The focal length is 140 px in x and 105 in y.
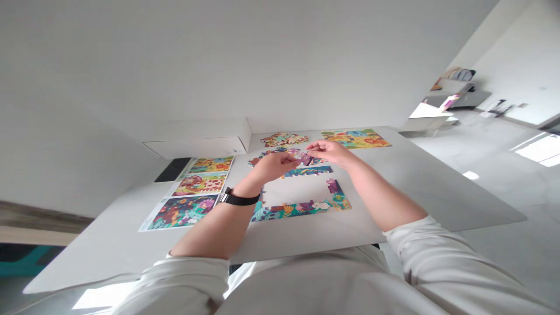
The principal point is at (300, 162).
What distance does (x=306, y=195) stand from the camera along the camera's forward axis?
1.507 ft

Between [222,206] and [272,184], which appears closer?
[222,206]

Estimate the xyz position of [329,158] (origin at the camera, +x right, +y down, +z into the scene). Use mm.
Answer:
(75, -13, 358)

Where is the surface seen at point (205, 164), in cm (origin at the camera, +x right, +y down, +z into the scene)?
(-40.8, 1.5, 58.9)

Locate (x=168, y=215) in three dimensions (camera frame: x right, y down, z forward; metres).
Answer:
(-0.401, 0.214, 0.415)

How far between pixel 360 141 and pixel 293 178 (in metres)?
0.462

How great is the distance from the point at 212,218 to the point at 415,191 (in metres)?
0.654

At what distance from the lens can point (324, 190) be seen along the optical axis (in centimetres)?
47.7

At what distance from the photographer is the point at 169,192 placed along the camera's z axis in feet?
1.611

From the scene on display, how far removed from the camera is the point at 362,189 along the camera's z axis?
345 mm

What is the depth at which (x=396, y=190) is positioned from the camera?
31.7 cm

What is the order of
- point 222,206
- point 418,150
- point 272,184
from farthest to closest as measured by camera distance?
point 418,150 > point 272,184 > point 222,206

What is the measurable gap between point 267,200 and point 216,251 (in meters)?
0.203

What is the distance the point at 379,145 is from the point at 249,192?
0.676 meters

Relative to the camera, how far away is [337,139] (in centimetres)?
74.3

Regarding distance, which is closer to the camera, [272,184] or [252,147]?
[272,184]

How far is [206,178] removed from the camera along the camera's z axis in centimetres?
52.7

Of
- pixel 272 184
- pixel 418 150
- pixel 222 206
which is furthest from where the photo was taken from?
pixel 418 150

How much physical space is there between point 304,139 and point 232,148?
1.157ft

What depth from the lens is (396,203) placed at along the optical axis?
315 mm

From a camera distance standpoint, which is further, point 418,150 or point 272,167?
point 418,150

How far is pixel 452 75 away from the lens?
7.798 ft

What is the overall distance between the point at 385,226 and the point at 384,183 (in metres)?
0.144
